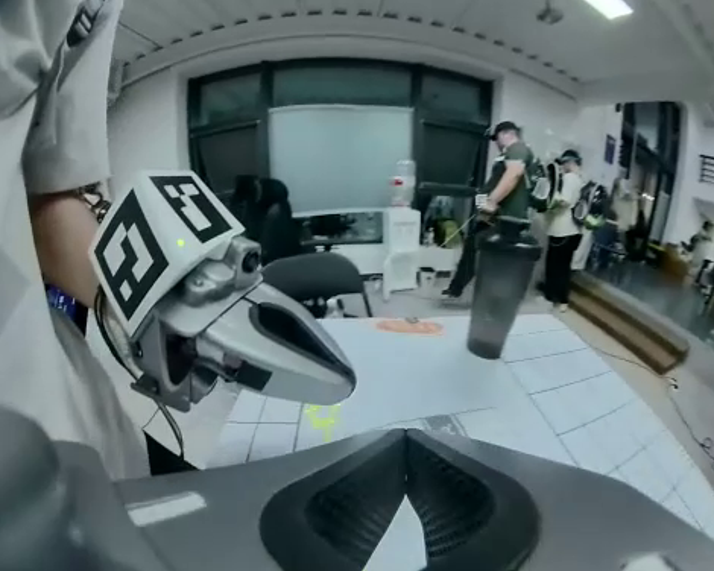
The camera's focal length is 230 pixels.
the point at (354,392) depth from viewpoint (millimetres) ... 285
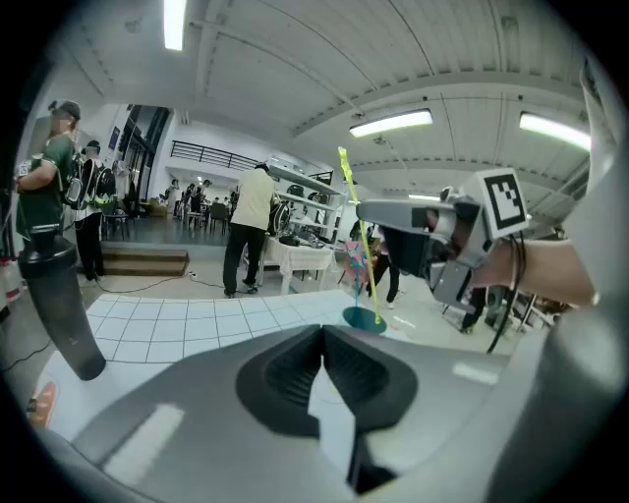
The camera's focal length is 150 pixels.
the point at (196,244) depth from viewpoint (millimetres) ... 2317
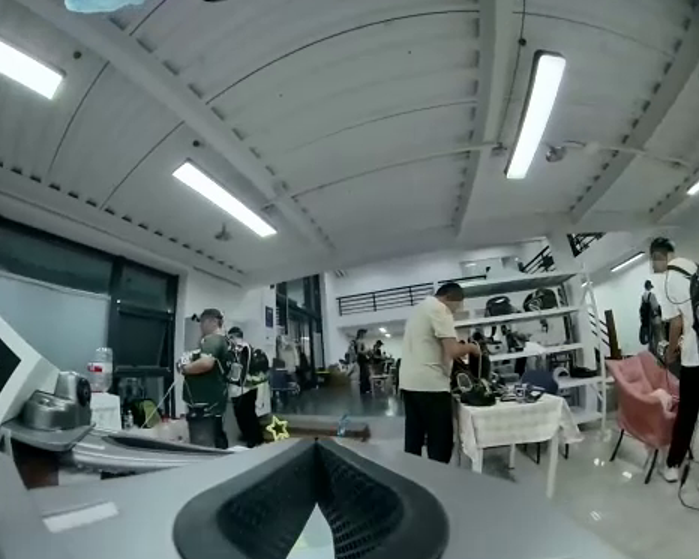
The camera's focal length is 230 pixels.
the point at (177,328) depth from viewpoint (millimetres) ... 2645
